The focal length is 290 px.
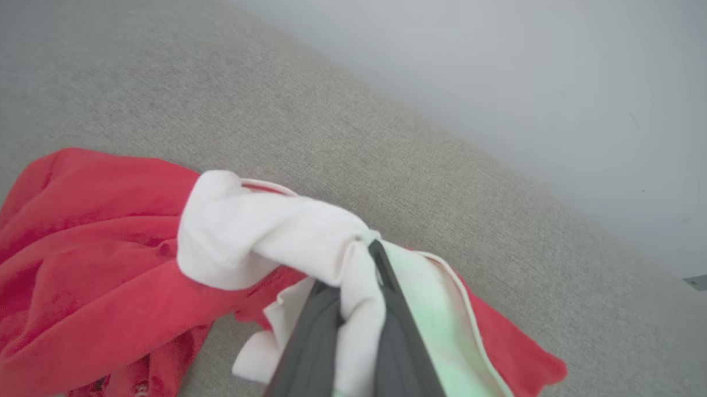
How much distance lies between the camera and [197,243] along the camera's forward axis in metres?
0.10

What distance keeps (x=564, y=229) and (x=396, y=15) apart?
0.30 m

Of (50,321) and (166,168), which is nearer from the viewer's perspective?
(50,321)

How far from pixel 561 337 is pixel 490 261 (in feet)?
0.24

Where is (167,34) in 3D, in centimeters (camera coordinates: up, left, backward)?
(16.7, 18.9, -28.3)

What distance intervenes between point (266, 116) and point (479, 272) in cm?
21.8

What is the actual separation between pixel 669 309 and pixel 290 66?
0.41 metres

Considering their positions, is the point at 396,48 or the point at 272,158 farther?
the point at 396,48

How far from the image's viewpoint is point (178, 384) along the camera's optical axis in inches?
6.02

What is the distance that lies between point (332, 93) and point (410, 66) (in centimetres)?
16.5

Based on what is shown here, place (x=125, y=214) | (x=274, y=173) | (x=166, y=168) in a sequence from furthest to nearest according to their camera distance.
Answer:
(x=274, y=173), (x=166, y=168), (x=125, y=214)

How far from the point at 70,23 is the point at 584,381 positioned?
55.5 cm

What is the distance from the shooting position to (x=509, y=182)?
0.888 feet

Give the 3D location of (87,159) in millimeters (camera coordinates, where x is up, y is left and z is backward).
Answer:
(25, 174, -180)

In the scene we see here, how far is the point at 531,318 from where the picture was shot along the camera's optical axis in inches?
8.35

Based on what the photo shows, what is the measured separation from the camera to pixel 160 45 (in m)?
0.27

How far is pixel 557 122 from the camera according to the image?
0.35m

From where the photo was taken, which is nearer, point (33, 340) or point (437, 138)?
point (33, 340)

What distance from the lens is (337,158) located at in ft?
0.80

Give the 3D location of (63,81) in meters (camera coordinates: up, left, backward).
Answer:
(0.104, 0.257, -0.239)

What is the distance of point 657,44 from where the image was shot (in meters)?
0.25

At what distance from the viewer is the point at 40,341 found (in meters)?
0.10

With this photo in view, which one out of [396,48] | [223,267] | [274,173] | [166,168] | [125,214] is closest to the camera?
[223,267]
